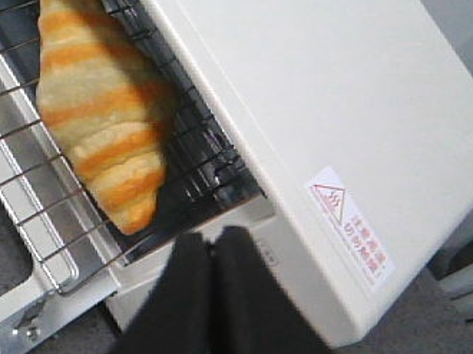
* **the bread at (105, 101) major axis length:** 4.8 in
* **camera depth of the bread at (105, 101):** 15.1 in
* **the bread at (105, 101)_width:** 2.7 in
